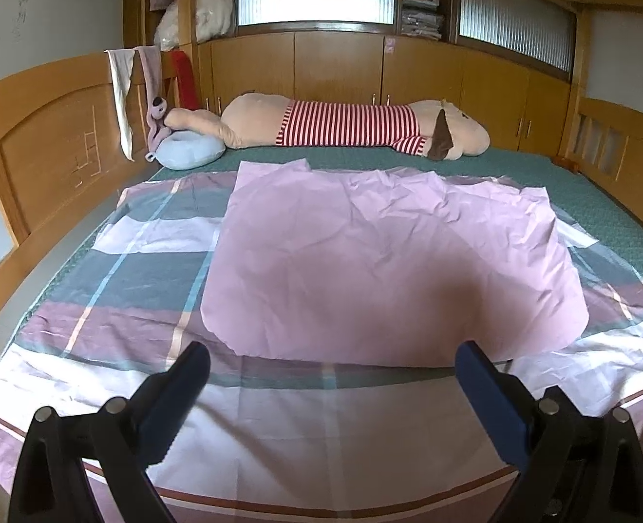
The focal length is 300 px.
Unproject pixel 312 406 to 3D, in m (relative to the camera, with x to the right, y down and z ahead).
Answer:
(-0.011, 0.159, 0.304)

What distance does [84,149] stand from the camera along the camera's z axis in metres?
0.569

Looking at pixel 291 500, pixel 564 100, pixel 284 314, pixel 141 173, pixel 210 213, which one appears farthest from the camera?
pixel 564 100

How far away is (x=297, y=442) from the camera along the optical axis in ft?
0.879

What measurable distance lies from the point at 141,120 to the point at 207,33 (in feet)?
1.861

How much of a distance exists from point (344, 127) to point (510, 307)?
2.997 feet

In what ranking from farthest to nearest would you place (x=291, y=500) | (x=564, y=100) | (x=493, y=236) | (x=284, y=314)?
(x=564, y=100) → (x=493, y=236) → (x=284, y=314) → (x=291, y=500)

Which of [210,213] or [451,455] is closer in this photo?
[451,455]

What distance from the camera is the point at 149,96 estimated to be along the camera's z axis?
0.773 m

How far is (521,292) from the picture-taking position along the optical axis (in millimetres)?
309

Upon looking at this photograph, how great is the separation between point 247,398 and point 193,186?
2.151 ft

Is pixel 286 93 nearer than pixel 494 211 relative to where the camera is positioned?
No

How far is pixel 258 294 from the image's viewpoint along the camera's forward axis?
319 mm

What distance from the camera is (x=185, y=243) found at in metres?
0.556

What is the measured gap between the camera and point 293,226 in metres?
0.365

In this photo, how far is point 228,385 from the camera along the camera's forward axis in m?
0.320

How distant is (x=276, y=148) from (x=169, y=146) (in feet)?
1.299

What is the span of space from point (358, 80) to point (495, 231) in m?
1.051

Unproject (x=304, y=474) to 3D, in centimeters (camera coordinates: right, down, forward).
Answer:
(-1.9, 20.8, 23.9)

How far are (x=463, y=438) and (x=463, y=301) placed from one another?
0.509 feet

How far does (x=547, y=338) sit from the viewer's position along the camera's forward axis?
29.7 centimetres

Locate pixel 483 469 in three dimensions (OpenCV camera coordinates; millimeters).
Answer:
(168, 219, 224)
